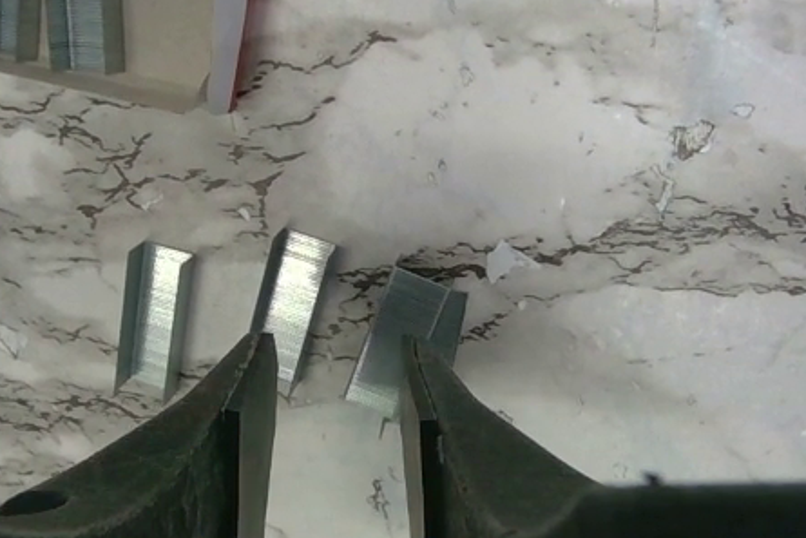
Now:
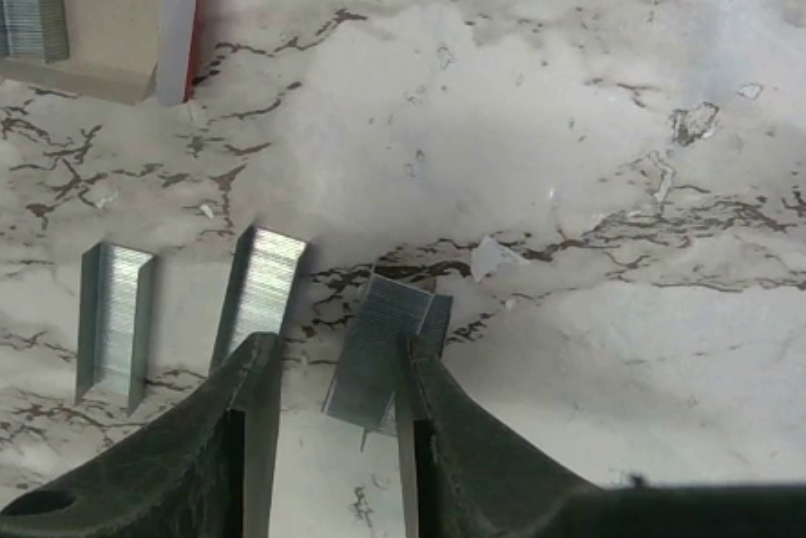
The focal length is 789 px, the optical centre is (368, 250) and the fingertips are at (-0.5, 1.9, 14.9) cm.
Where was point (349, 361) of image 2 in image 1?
[370, 357]
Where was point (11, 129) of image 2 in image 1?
[68, 136]
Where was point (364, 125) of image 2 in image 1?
[392, 137]
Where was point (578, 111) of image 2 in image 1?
[587, 127]
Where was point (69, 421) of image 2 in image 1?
[106, 411]
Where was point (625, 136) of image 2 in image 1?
[630, 150]
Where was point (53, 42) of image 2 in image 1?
[111, 57]
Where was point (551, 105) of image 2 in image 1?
[562, 121]
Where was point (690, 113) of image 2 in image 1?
[689, 129]
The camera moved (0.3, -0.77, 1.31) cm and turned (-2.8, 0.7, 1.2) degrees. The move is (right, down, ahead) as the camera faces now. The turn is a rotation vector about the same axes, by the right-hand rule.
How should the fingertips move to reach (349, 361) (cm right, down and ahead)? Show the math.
Same point in image 1: (370, 357)
Lens distortion: small
Corrected for the turn = (370, 357) rotated by (2.8, -0.7, -1.2) degrees = (362, 318)
Parallax in y = 318 - 361 = -43 px
Pixels from centre = 318 - 250 = 68 px
Depth = (focal length · move down - pixels from centre · move ahead) / parallax = (789 · (-0.77) - 68 · 1.31) / (-43) = (-607.53 - 89.08) / (-43) = -696.61 / (-43) = 16.2 cm
Right of the camera = (x - centre x) · depth / focal length = (349 - 368) · 16.2 / 789 = -0.4 cm
Down from the camera = (y - centre y) · depth / focal length = (361 - 250) · 16.2 / 789 = 2.3 cm
Offset = (right, down, depth) - fingertips = (-0.4, 2.3, 16.2) - (-0.5, 1.9, 14.9) = (0.1, 0.4, 1.3) cm
Is that point where the fingertips would close? maybe
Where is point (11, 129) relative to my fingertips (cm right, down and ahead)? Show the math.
Same point in image 1: (68, 136)
Lens distortion: small
Corrected for the turn = (68, 136) rotated by (2.8, -0.7, -1.2) degrees = (52, 102)
Parallax in x = 52 - 11 = 41 px
Pixels from centre = 52 - 368 = -316 px
Depth = (focal length · move right - pixels from centre · move ahead) / parallax = (789 · 0.3 - (-316) · 1.31) / 41 = (236.7 - (-413.96)) / 41 = 650.66 / 41 = 15.9 cm
Right of the camera = (x - centre x) · depth / focal length = (11 - 368) · 15.9 / 789 = -7.2 cm
Down from the camera = (y - centre y) · depth / focal length = (129 - 250) · 15.9 / 789 = -2.4 cm
Offset = (right, down, depth) - fingertips = (-7.2, -2.4, 15.9) - (-0.5, 1.9, 14.9) = (-6.7, -4.3, 1.0) cm
Is that point where the fingertips would close? no
